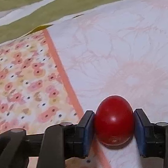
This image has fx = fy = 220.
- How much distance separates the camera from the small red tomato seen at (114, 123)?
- ~14 cm.
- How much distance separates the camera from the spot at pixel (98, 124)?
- ~14 cm.
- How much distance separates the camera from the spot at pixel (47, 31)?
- ~25 cm.
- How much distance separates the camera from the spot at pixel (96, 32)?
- ~23 cm.
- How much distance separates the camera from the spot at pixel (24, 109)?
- ~19 cm.
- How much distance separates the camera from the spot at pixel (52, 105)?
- ~19 cm.
